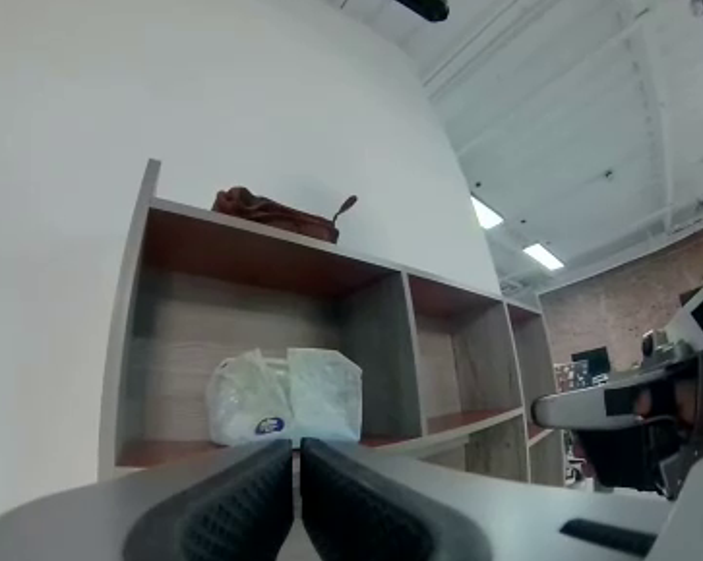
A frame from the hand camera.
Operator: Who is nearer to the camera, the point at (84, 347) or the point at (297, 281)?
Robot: The point at (84, 347)
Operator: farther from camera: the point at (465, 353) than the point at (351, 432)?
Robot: Yes
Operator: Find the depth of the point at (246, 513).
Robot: 6.9 centimetres
